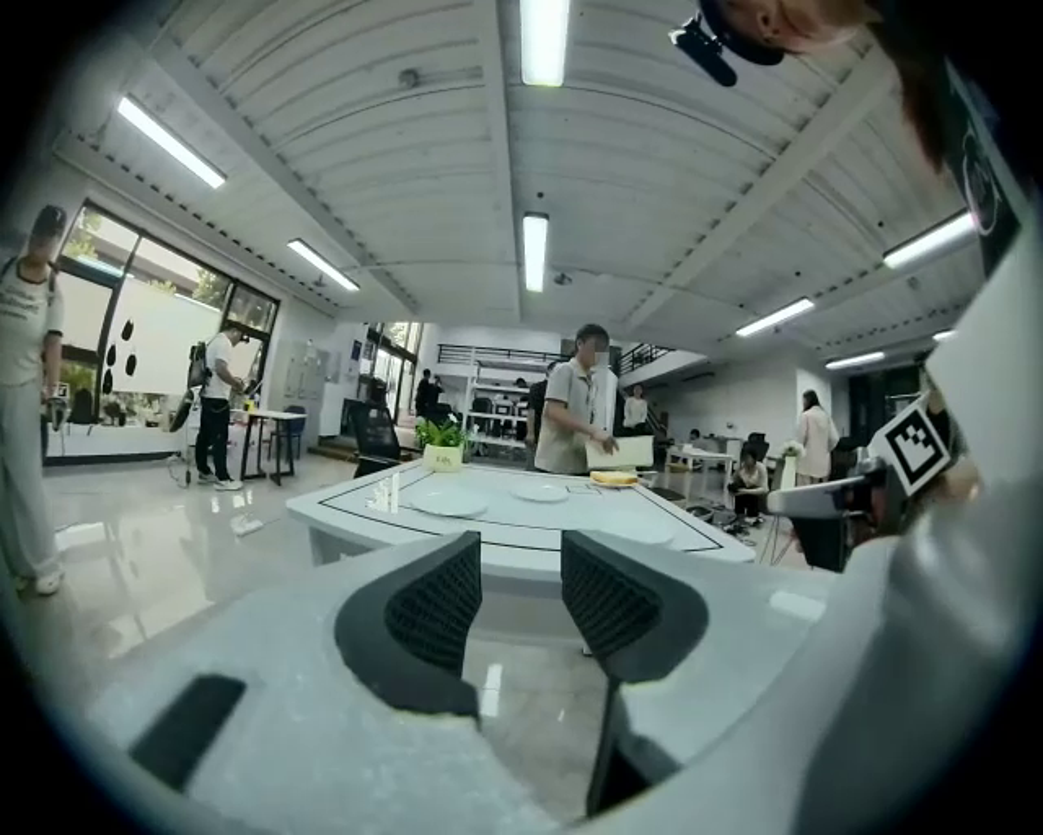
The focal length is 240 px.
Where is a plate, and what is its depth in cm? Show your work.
Pixel: (440, 503)
Endpoints: (411, 503), (486, 503)
Size in the image = 486 - 411 = 75 px
Physical size ≈ 14.7 cm
Depth = focal length * physical size / size in the image = 240 * 14.7 / 75 = 47.0 cm
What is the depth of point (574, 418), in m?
1.246
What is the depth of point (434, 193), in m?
1.683
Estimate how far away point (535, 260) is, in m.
2.135
